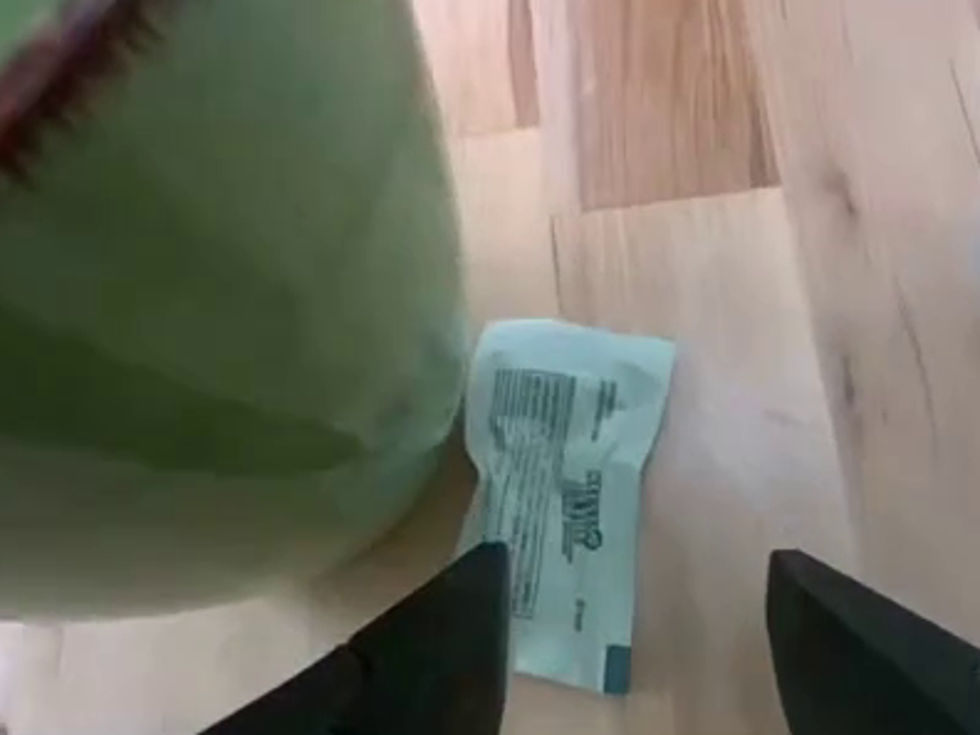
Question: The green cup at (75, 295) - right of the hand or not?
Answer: no

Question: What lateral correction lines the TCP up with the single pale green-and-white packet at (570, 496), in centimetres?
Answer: left: 1.1

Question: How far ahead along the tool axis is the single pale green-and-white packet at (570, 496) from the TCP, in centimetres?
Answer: 3.0

